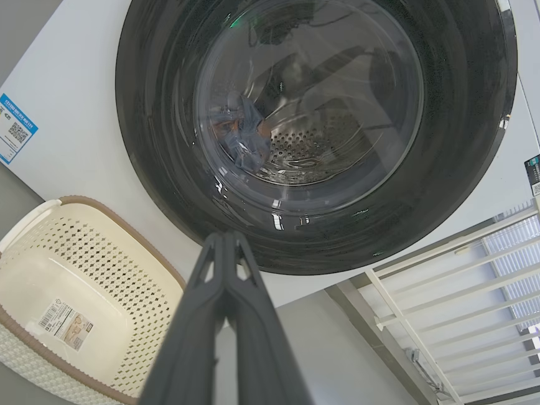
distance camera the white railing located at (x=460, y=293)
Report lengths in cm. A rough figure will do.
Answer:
129 cm
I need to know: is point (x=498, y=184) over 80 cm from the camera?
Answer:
no
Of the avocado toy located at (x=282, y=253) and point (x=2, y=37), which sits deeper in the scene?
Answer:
not found
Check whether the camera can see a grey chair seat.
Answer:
no
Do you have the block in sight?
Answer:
no
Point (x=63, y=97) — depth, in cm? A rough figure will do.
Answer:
36 cm
